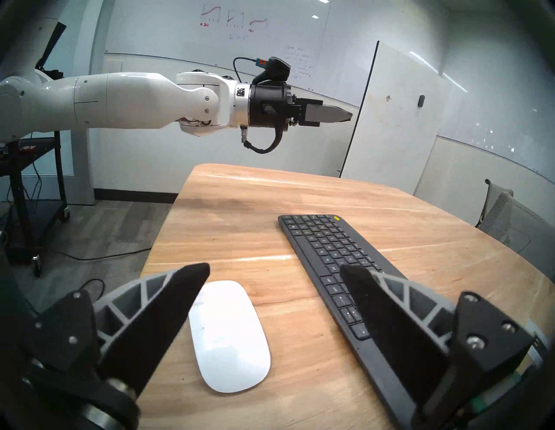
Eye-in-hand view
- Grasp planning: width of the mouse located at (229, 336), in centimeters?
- 5.8 cm
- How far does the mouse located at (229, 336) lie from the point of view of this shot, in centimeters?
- 16.1 cm
